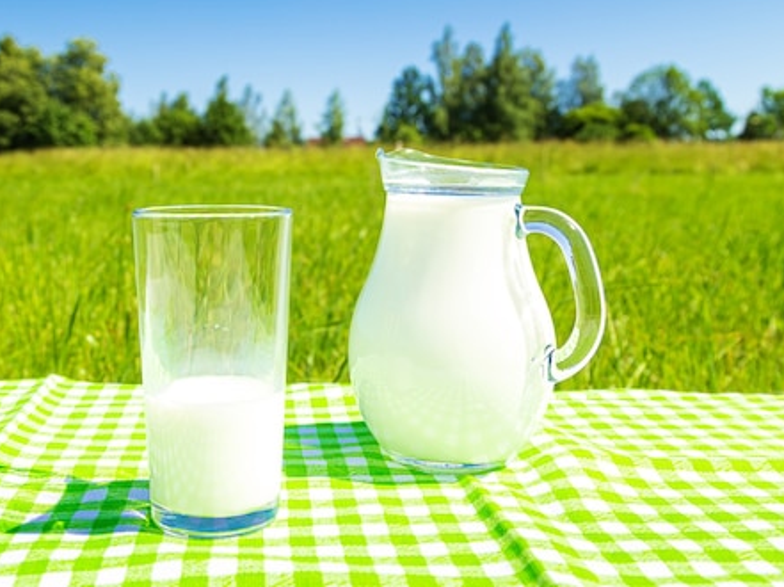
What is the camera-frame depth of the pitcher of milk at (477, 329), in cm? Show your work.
Opposite edges: (477, 163), (477, 471)
Real size parallel to the image plane ≈ 32.3 cm
Size in the image = 471 − 163 = 308 px
Focal length ≈ 840 px
Depth = focal length × real size ÷ size in the image = 840 × 32.3 ÷ 308 = 88.1 cm
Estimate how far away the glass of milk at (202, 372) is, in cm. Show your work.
Opposite edges: (210, 205), (210, 536)
Real size parallel to the image plane ≈ 29.1 cm
Size in the image = 536 − 205 = 331 px
Depth = focal length × real size ÷ size in the image = 840 × 29.1 ÷ 331 = 73.8 cm
